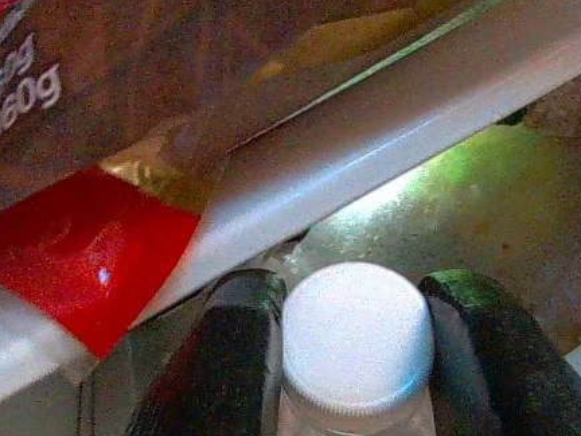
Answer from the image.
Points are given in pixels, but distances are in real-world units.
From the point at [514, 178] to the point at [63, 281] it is 28.9 centimeters.
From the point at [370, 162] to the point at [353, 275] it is 2.1 centimeters.
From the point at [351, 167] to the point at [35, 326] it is 6.2 centimeters.
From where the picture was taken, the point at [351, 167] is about 9.8 centimeters away.
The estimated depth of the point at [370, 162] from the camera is 9.9 centimeters.
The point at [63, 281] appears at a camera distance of 9.0 centimeters.
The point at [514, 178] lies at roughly 32.1 centimeters from the camera.
